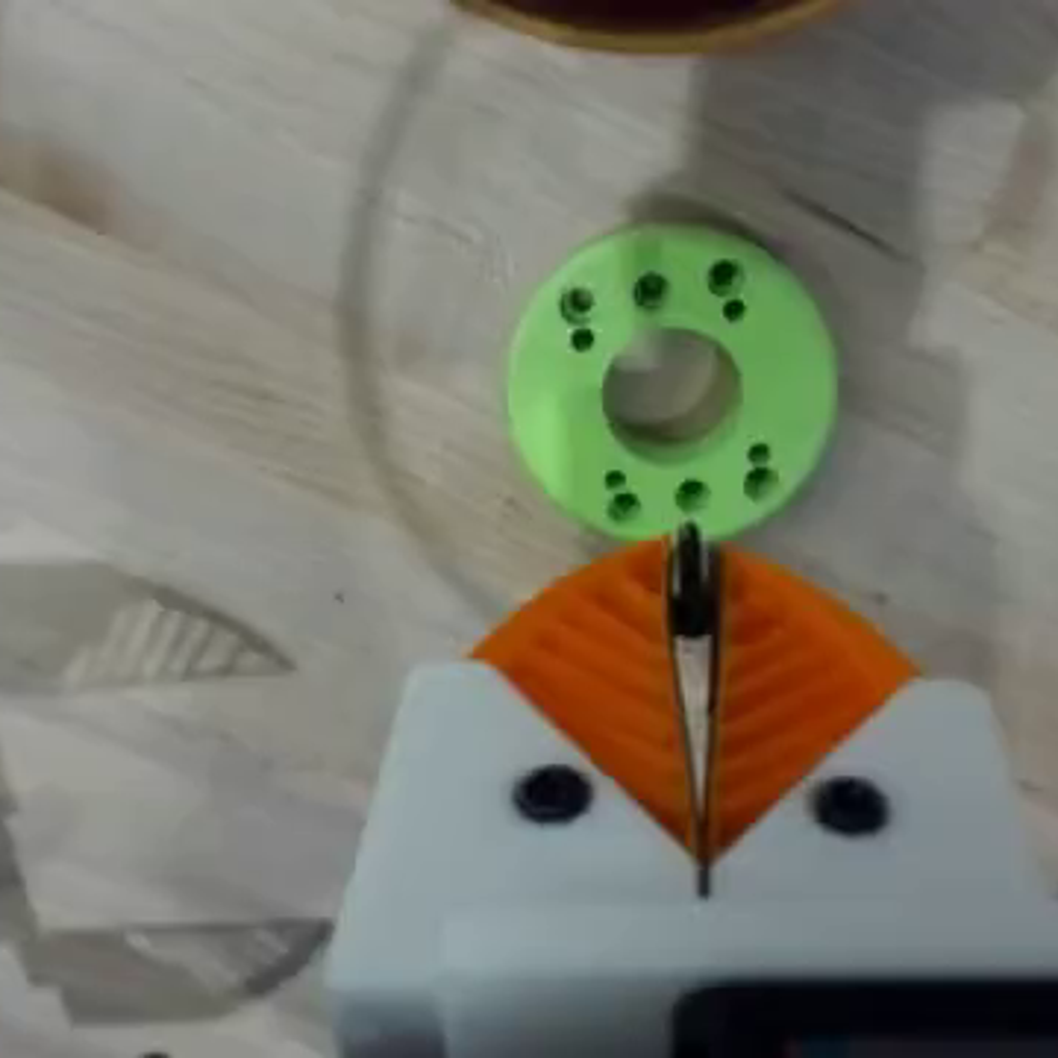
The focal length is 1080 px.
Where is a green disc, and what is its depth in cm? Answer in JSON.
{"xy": [671, 277], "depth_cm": 27.1}
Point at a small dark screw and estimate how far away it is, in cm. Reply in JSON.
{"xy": [553, 792], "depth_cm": 14.0}
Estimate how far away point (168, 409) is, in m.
0.30
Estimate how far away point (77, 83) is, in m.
0.27
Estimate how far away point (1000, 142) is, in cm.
28.0
